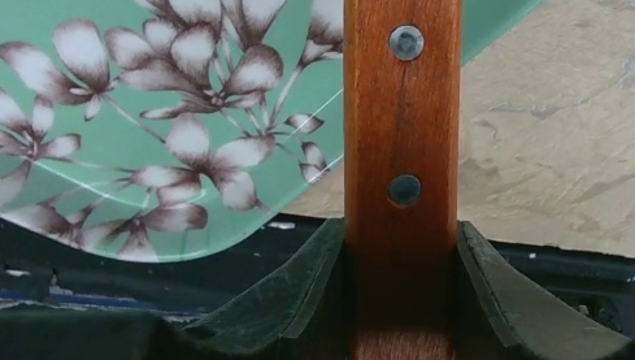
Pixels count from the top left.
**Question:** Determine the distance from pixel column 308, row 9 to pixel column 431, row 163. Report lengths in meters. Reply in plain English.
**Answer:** The Euclidean distance from pixel column 308, row 9 to pixel column 431, row 163 measures 0.078 meters.

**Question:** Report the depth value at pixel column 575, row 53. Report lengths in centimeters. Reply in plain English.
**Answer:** Seen from the camera, pixel column 575, row 53 lies at a depth of 17.8 centimeters.

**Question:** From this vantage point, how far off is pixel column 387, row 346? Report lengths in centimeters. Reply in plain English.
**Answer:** The range from the camera to pixel column 387, row 346 is 12.1 centimeters.

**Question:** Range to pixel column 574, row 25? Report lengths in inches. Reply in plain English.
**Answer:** Pixel column 574, row 25 is at a depth of 6.7 inches.

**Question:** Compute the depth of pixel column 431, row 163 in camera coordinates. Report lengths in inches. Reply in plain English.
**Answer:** The range from the camera to pixel column 431, row 163 is 4.3 inches.

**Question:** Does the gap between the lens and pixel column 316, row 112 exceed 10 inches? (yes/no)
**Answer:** no

